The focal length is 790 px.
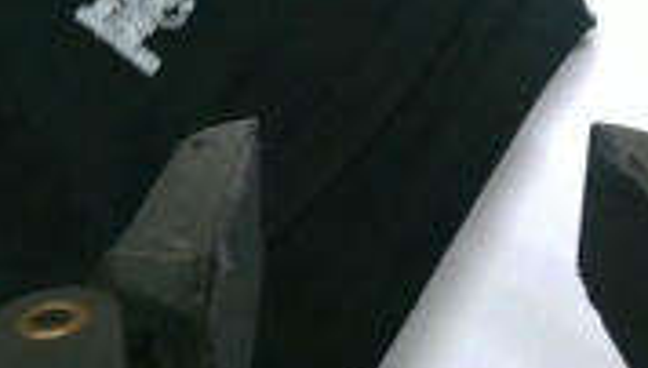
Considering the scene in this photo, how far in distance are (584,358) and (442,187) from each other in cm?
5.3

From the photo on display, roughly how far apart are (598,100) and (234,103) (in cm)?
9.7

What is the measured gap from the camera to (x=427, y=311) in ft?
0.635

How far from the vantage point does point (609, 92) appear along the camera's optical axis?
20.9 cm

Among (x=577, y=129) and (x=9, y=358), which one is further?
(x=577, y=129)

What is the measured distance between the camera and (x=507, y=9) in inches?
8.46

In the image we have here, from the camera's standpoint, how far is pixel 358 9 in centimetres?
21.7

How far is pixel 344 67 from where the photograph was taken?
0.212 m

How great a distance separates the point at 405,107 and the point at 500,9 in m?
0.040

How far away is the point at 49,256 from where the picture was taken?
0.656 feet

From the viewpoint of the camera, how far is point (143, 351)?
7.3cm

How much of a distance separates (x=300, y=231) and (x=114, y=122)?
0.189 feet

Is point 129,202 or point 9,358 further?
point 129,202

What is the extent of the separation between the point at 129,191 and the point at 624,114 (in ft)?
0.430

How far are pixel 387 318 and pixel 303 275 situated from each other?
2.3 cm

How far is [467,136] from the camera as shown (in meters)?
0.205

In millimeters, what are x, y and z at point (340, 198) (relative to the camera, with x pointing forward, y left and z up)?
(202, -4, -3)

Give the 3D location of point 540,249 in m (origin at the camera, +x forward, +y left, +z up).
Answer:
(0.197, -0.054, -0.016)

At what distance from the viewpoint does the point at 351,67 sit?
0.212 meters

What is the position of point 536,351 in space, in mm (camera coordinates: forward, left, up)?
(190, -51, -40)
